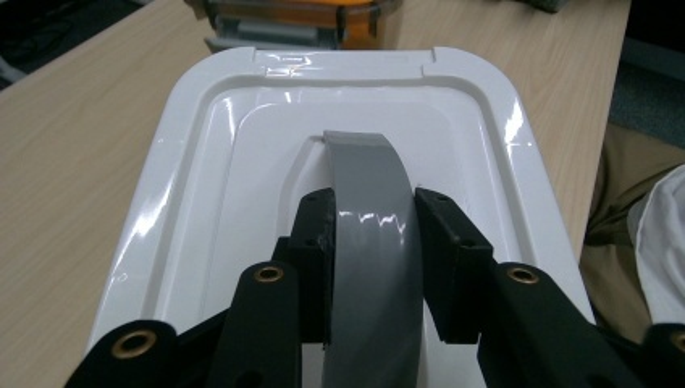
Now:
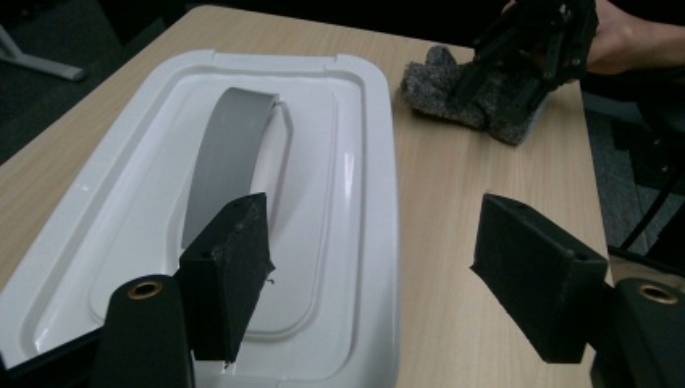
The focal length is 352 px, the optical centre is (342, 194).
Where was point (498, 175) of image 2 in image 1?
[530, 31]
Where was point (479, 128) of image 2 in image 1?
[522, 0]
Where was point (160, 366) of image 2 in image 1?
on the gripper
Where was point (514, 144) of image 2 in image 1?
[552, 11]
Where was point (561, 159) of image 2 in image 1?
[594, 25]
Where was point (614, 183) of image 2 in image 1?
out of view
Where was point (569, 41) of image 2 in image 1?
out of view
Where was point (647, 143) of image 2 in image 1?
out of view
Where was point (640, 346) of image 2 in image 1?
on the gripper
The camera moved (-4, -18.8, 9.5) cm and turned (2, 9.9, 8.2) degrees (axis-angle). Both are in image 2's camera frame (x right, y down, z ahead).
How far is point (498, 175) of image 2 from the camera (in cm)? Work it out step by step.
Same point in image 1: (530, 31)
Lens distortion: small
Without the rotation = (530, 31) rotated by (-2, -9.9, -8.2) degrees = (434, 37)
Disparity in y = 37 - 175 = -138 px
Pixels from centre = 37 - 194 = -157 px
Depth = (focal length · move down - pixels from centre · move ahead) / disparity = (352 · (-18.8) - (-157) · 9.5) / (-138) = (-6617.6 - (-1491.5)) / (-138) = -5126.1 / (-138) = 37.1 cm
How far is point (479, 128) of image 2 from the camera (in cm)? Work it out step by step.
Same point in image 1: (522, 0)
Lens distortion: small
Without the rotation = (522, 0) rotated by (-2, -9.9, -8.2) degrees = (423, 9)
Disparity in y = 9 - 128 = -119 px
Pixels from centre = 9 - 194 = -185 px
Depth = (focal length · move down - pixels from centre · move ahead) / disparity = (352 · (-18.8) - (-185) · 9.5) / (-119) = (-6617.6 - (-1757.5)) / (-119) = -4860.1 / (-119) = 40.8 cm
